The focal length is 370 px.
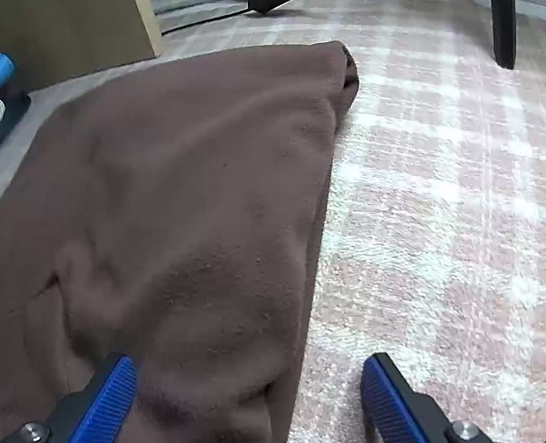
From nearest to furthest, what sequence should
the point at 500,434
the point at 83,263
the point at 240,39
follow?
the point at 500,434, the point at 83,263, the point at 240,39

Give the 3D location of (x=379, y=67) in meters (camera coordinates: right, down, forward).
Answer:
(0.071, -0.103, 0.221)

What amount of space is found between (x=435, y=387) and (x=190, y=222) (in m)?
0.104

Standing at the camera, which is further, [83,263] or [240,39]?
[240,39]

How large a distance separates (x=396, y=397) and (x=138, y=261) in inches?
3.88

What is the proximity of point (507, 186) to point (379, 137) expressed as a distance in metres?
0.070

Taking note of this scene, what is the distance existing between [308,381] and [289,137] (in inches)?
3.73

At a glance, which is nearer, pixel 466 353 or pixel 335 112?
pixel 466 353

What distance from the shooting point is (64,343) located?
119 millimetres

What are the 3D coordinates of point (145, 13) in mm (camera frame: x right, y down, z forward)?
(-117, -204, 296)

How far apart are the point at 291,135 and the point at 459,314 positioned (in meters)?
0.096

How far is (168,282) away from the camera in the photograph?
11.8 centimetres

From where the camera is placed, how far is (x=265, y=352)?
10.9 centimetres

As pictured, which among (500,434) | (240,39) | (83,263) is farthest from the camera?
(240,39)

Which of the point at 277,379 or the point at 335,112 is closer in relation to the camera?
the point at 277,379

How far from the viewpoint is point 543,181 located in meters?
0.140

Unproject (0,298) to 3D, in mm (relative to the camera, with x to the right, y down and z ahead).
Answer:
(-136, 35, 143)

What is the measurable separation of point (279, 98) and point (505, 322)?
131mm

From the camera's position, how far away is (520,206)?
0.137 m

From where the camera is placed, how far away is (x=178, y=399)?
10.0cm

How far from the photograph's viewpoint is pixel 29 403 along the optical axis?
110 mm

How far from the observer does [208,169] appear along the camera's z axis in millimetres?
143

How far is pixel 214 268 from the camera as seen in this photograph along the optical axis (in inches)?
4.68
